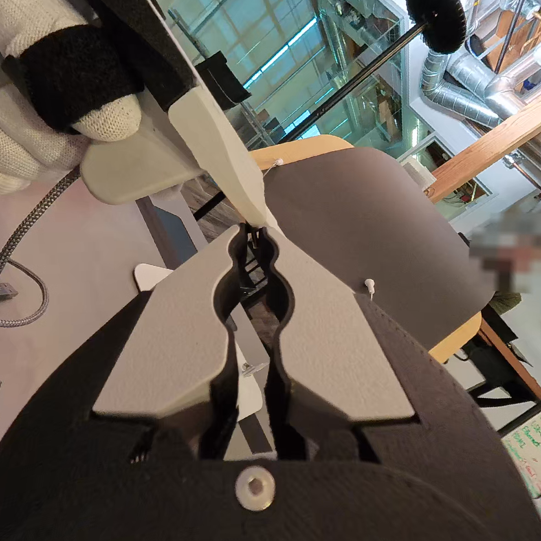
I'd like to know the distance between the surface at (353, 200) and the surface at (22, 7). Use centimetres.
40.8cm

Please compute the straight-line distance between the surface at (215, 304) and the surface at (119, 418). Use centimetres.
3.7cm

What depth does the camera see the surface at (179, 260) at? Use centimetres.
52.9cm

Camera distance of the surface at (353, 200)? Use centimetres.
45.3cm

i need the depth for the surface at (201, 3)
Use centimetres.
463.5cm

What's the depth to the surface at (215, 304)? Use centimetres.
9.1cm

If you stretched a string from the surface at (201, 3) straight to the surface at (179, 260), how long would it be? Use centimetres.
570.9cm

